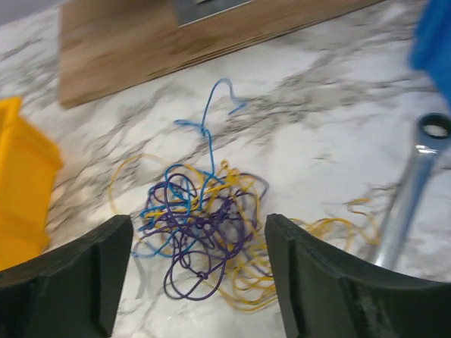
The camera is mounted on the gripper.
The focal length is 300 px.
Which side of the image has the blue bin at pixel <431, 51> in it, right or left?
Answer: right
After exchanging the two side halves of this picture, would the right half contain the part of the blue bin at pixel <431, 51>?
Answer: no
Which way, left or right, should you tell someone standing in front of the camera and facing it to turn so the yellow bin at pixel <14, 163> is straight ahead?
Answer: right
